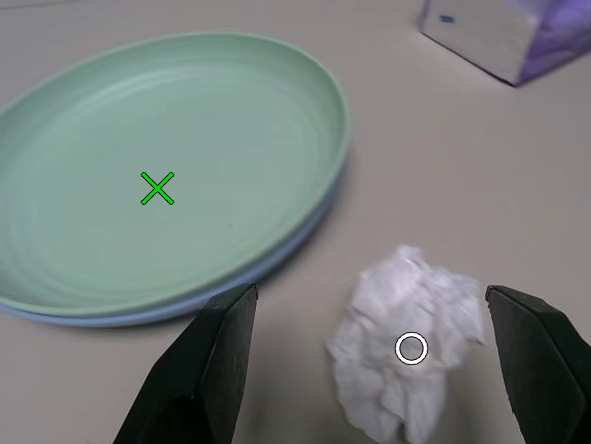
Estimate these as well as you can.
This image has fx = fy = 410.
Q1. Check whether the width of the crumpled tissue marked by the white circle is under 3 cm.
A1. no

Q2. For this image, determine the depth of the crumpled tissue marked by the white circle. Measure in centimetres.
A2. roughly 15 cm

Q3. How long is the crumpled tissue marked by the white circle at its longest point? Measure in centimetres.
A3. roughly 7 cm

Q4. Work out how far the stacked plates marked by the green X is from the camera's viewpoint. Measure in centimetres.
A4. roughly 21 cm

